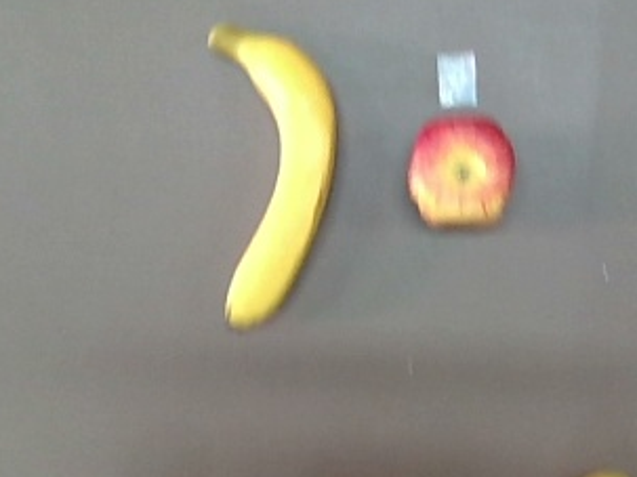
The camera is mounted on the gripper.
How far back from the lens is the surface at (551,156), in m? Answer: Its depth is about 0.530 m.
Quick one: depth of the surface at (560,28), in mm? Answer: It's about 523 mm away.
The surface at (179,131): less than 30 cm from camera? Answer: no
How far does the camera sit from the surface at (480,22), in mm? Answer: Estimated at 530 mm.
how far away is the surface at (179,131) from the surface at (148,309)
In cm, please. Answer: Straight line: 12.3 cm.
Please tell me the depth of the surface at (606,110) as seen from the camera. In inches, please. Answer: Close to 20.6 in.
